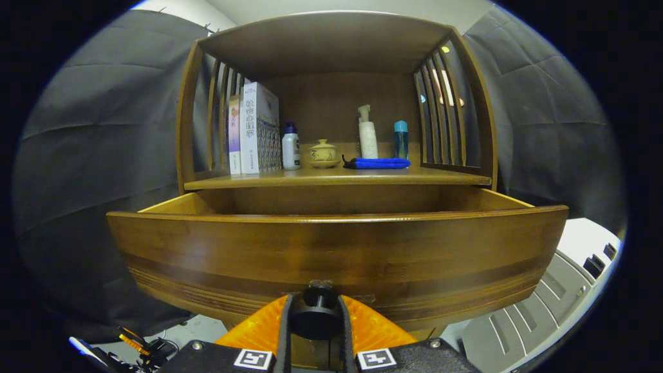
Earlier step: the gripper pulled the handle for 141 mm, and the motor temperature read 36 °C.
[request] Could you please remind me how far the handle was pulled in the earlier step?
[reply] The handle was pulled for 141 mm.
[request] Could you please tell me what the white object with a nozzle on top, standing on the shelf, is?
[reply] It is a white pump bottle.
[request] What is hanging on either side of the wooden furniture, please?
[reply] Dark fabric sheets are hanging on both sides of it.
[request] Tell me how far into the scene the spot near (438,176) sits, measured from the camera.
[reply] approximately 29.1 centimeters
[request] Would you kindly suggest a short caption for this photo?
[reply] Gripper facing an open wooden drawer
